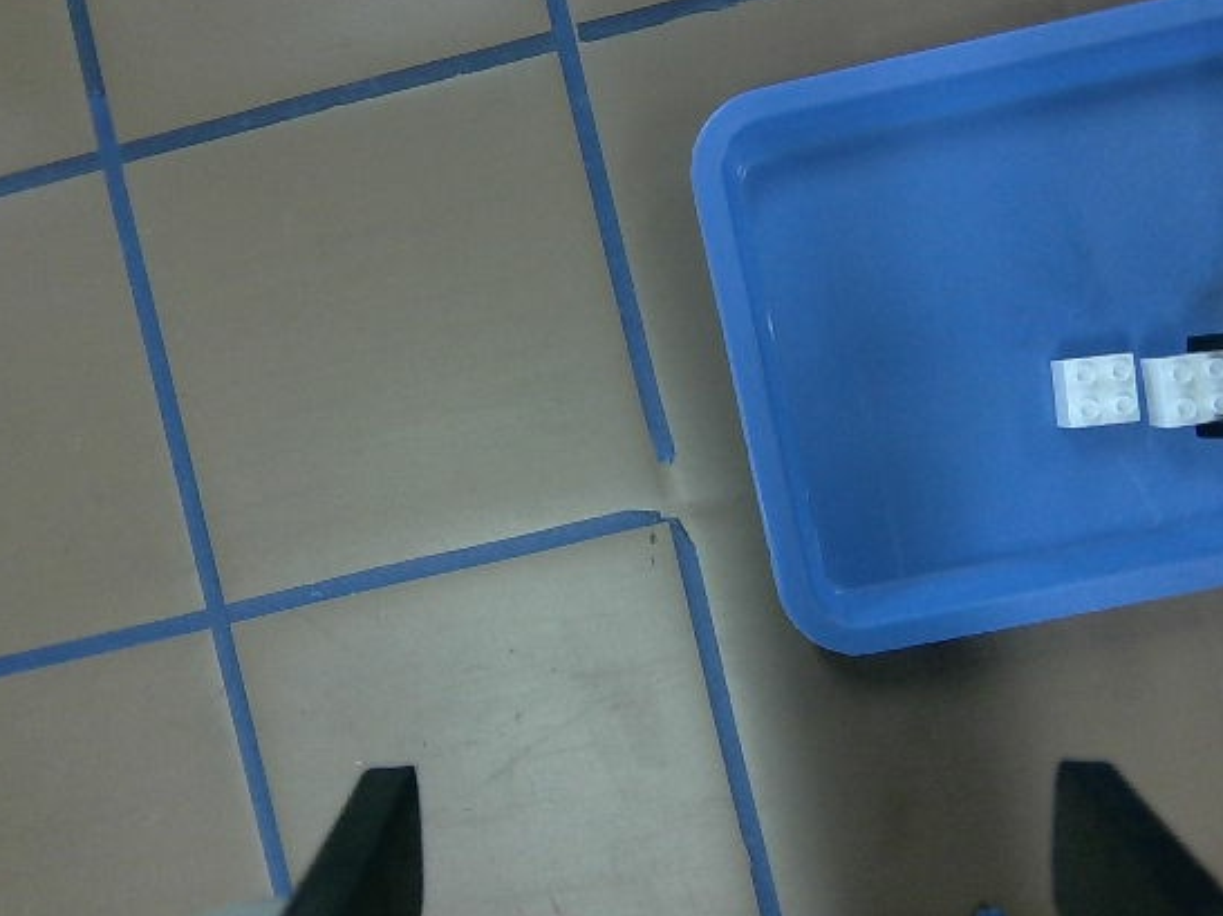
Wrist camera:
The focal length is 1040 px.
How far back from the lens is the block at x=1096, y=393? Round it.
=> 48 centimetres
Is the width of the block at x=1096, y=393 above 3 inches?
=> no
